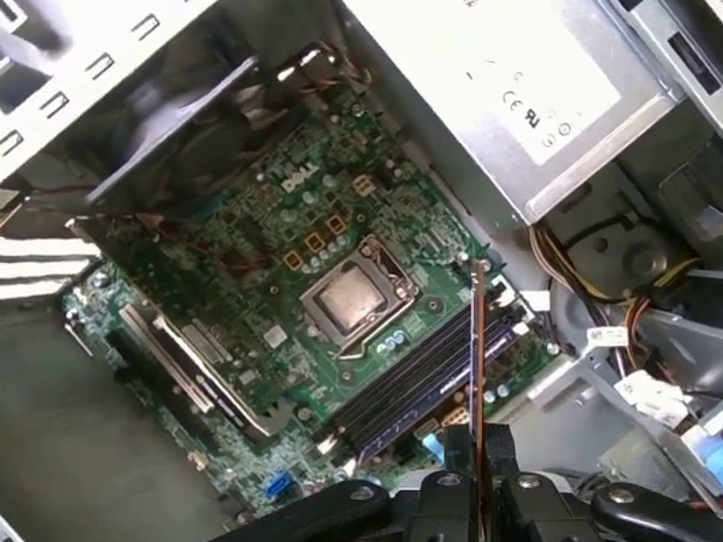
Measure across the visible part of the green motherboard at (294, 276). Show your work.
Physical size ≈ 24.3 cm
Edges: (146, 403), (420, 170)
Apparent size = √((420 - 146)² + (403 - 170)²) = 360 px
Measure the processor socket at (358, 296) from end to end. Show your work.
Physical size ≈ 6.7 cm
Edges: (321, 329), (397, 263)
Apparent size = √((397 - 321)² + (329 - 263)²) = 101 px
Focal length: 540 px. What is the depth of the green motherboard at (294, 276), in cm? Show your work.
Distance from the camera = focal length × physical size / apparent size = 540 × 24.3 / 360 = 36.5 cm
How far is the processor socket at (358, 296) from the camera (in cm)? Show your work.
Distance from the camera = focal length × physical size / apparent size = 540 × 6.7 / 101 = 35.8 cm
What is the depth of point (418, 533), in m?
0.092
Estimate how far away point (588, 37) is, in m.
0.211
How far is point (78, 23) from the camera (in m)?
0.351
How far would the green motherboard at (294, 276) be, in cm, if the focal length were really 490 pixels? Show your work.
Distance from the camera = focal length × physical size / apparent size = 490 × 24.3 / 360 = 33.1 cm
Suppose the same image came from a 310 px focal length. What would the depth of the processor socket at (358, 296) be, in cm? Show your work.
Distance from the camera = focal length × physical size / apparent size = 310 × 6.7 / 101 = 20.6 cm
